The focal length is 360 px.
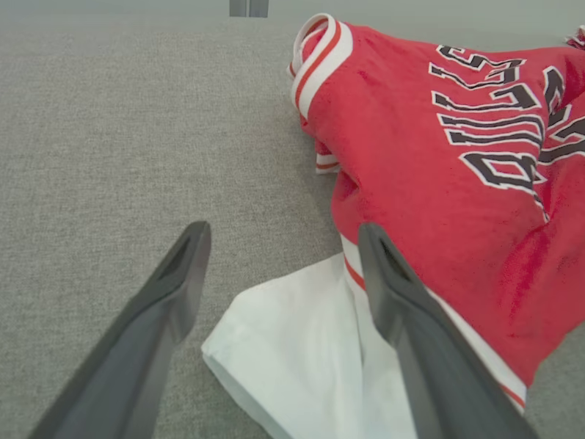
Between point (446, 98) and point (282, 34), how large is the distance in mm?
201

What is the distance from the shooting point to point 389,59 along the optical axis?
0.692 feet

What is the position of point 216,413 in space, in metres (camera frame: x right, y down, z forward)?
(-0.028, 0.072, 0.131)

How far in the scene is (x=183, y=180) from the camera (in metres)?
0.192

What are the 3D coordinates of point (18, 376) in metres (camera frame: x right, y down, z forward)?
(-0.101, 0.058, 0.125)

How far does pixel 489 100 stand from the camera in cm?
21.7

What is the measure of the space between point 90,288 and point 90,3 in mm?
670

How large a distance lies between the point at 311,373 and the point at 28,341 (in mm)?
110

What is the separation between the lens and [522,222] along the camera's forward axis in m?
0.163

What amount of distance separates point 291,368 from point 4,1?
0.778 m

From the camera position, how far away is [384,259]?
0.297 ft

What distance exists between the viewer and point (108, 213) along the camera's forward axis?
17.1cm

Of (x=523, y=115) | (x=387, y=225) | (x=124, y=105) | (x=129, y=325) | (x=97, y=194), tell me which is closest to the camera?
(x=129, y=325)

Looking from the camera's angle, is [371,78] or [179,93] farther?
[179,93]

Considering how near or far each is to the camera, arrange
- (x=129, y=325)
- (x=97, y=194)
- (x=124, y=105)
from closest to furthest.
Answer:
1. (x=129, y=325)
2. (x=97, y=194)
3. (x=124, y=105)

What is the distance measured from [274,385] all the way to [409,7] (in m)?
0.856

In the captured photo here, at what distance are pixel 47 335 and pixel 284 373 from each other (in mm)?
94

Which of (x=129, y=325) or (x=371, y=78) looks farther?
(x=371, y=78)

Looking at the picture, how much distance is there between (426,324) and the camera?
73mm

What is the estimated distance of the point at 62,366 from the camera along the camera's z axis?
0.424 ft

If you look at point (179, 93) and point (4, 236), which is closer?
point (4, 236)

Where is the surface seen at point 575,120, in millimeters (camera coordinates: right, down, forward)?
(188, -66, 240)

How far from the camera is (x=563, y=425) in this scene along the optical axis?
0.153m
